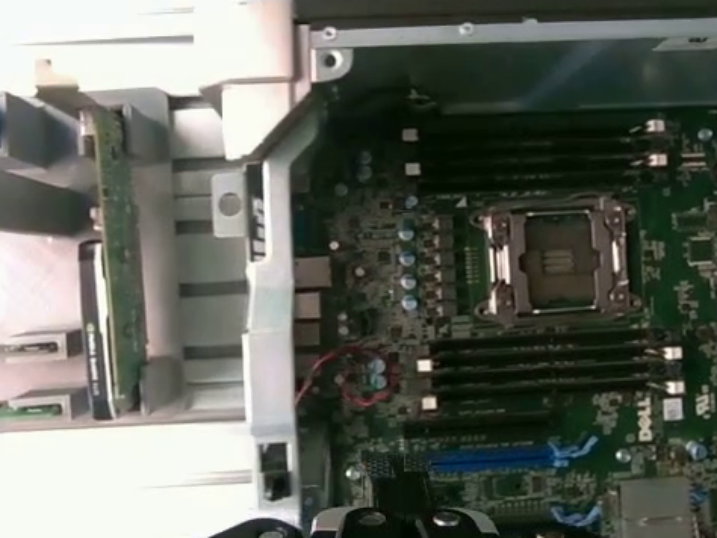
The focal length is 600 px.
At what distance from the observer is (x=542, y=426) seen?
1.193 ft

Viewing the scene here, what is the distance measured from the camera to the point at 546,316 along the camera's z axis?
1.186 feet

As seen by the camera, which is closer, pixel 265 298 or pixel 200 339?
pixel 265 298

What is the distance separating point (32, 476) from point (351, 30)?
33.8cm

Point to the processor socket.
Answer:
(557,257)

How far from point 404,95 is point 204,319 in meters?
0.185

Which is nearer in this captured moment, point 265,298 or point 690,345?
point 265,298

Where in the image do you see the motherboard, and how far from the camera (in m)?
(383, 257), 0.361 m

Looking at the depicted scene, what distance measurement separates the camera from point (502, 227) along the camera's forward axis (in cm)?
35.8

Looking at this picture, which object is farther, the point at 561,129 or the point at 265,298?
the point at 561,129

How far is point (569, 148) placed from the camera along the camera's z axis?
0.361 metres

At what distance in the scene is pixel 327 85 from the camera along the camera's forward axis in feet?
0.725

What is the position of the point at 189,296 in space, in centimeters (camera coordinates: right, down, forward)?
(-10.7, 1.7, 37.9)

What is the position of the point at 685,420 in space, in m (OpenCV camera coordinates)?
(0.202, 0.094, 0.366)

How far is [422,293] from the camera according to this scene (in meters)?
0.362

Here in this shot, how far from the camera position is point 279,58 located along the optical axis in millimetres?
210

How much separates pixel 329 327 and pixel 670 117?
0.818ft

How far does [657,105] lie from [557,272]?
0.397 ft

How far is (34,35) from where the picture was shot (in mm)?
380
